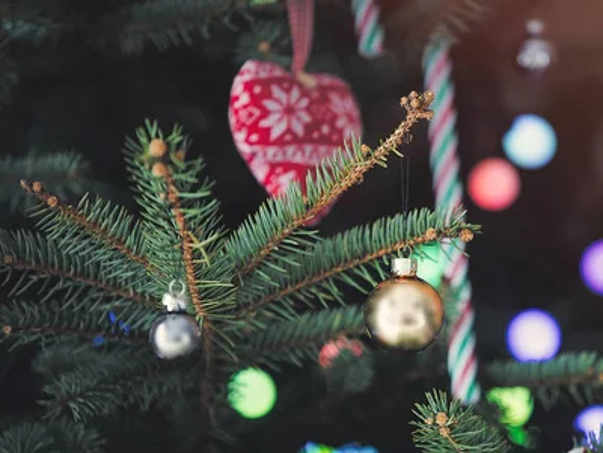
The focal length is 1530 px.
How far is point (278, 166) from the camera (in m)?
0.763
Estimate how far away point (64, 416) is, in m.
0.687
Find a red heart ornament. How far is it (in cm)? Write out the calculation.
Location: (288, 123)
Endpoints: (229, 101), (361, 135)
Size in the image = √((361 - 229)² + (135 - 101)²) = 136 px
Real size ≈ 6.8 cm
Depth = focal length · real size / size in the image = 1530 · 6.8 / 136 = 76.5 cm
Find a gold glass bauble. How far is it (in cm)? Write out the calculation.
Location: (404, 310)
Endpoints: (403, 351), (404, 258)
Size in the image = √((404 - 403)² + (351 - 258)²) = 93 px
Real size ≈ 3.8 cm
Depth = focal length · real size / size in the image = 1530 · 3.8 / 93 = 62.5 cm
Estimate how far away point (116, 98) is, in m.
0.834
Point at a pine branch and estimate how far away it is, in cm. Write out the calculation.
Location: (187, 234)
Endpoints: (151, 123), (211, 419)
Size in the image = √((211 - 151)² + (419 - 123)²) = 302 px
Real size ≈ 12.1 cm
Depth = focal length · real size / size in the image = 1530 · 12.1 / 302 = 61.3 cm
